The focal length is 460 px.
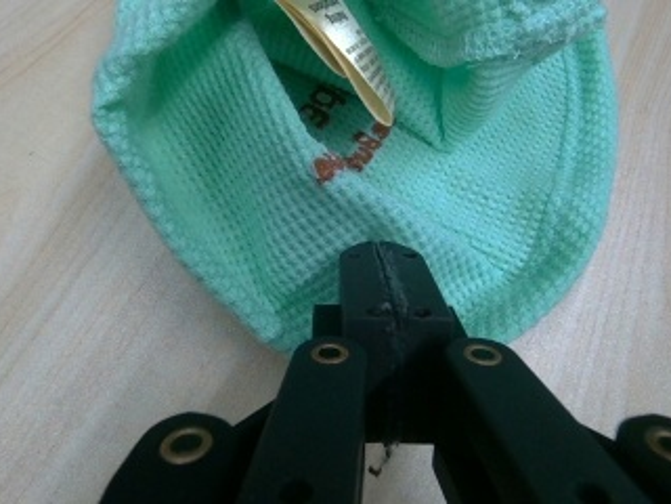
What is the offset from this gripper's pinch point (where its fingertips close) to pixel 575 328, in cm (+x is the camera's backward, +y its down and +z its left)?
(-0.4, 1.2, -5.2)

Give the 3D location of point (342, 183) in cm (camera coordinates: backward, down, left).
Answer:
(-9.1, -1.4, -0.1)

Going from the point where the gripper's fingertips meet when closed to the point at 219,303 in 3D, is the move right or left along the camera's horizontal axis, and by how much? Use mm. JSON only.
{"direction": "left", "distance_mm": 37}

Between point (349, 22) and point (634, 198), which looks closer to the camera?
point (349, 22)

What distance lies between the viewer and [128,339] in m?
0.11

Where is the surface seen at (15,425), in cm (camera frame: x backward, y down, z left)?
(-10.1, 3.8, 7.1)

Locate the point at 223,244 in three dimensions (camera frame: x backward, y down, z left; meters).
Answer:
(-0.095, -0.002, 0.023)

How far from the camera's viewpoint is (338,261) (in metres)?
0.09

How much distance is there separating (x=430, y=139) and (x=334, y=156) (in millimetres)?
30

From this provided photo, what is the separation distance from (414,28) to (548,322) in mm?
79

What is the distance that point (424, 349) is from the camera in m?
0.07

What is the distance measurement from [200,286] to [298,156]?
43mm

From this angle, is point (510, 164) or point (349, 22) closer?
point (349, 22)

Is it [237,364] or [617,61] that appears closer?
[237,364]

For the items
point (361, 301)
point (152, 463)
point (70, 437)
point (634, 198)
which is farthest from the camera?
point (634, 198)

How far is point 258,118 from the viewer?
9.0cm

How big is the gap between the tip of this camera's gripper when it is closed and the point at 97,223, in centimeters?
7.3

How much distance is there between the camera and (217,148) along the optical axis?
9.4 cm

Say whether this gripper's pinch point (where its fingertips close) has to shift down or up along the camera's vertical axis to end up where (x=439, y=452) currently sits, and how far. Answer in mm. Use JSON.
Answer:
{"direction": "down", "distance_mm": 26}

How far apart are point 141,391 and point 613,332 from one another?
0.12 meters

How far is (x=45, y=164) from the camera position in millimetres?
120

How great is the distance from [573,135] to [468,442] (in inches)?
4.12

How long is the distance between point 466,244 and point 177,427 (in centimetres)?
7.0

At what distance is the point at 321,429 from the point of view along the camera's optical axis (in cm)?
5.5

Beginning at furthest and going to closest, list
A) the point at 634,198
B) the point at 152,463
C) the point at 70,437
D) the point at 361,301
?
1. the point at 634,198
2. the point at 70,437
3. the point at 361,301
4. the point at 152,463

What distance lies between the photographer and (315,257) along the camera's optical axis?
0.308 feet

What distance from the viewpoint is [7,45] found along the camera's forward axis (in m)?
0.13
